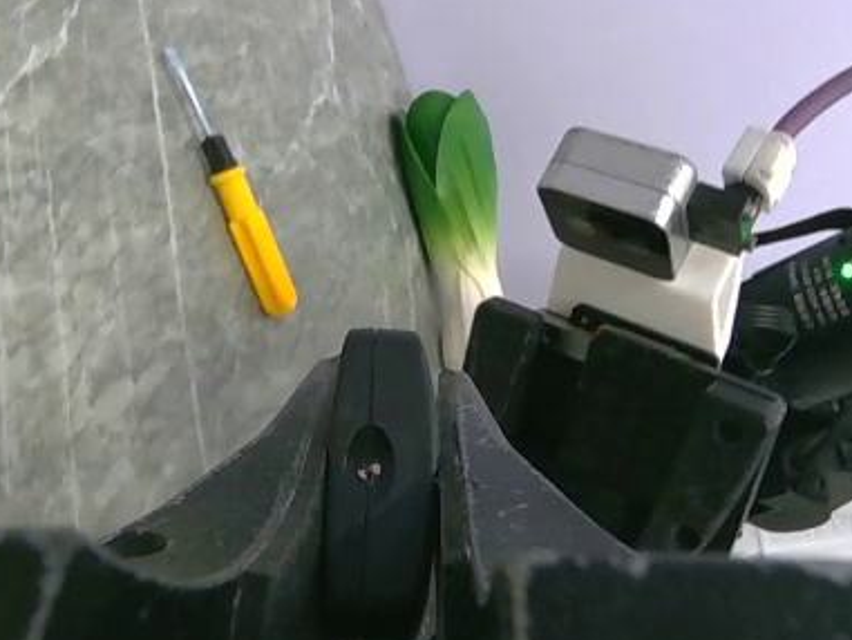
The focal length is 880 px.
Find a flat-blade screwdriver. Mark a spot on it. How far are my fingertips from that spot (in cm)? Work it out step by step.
Where the fingertips would meet: pixel (400, 387), depth ≈ 14.9 cm
Flat-blade screwdriver: pixel (251, 233), depth ≈ 45.2 cm
Forward = object depth - fingertip depth = 45.2 - 14.9 = 30.3 cm
Right of the fingertips ≈ -8.9 cm
Down from the fingertips ≈ -4.3 cm
Total distance = √(forward² + right² + down²) = √(30.3² + (-8.9)² + (-4.3)²) = 31.9 cm
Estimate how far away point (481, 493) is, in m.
0.09
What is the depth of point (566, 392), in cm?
28.6
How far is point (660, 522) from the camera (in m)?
0.25
